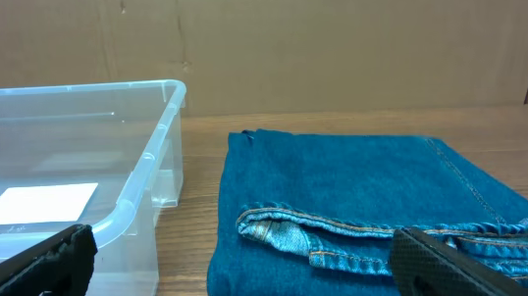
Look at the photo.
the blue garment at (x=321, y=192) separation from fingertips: 10.0 inches.
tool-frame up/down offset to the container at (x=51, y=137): Down 4.8 inches.
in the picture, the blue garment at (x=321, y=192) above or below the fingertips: Above.
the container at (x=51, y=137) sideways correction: Left 10.3 inches.
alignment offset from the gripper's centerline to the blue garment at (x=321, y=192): Right 3.2 inches, then down 5.1 inches.
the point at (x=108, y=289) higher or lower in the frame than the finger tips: Lower.
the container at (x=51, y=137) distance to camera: 17.0 inches.
